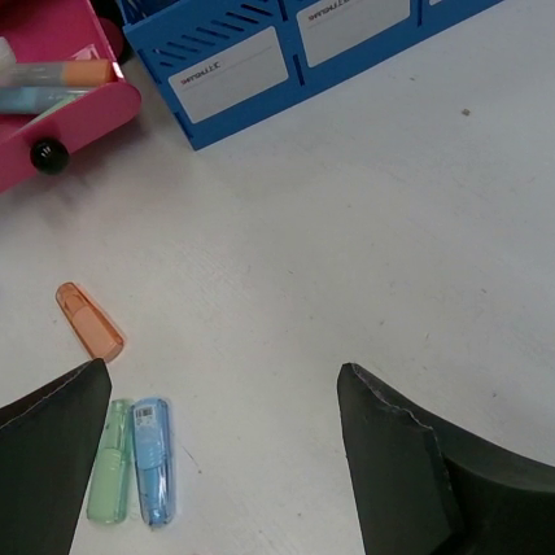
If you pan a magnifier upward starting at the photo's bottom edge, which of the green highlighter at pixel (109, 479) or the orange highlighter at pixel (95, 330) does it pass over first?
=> the green highlighter
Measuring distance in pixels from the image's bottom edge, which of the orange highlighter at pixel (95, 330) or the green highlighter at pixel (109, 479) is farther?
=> the orange highlighter
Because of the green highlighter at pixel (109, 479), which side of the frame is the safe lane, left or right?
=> right
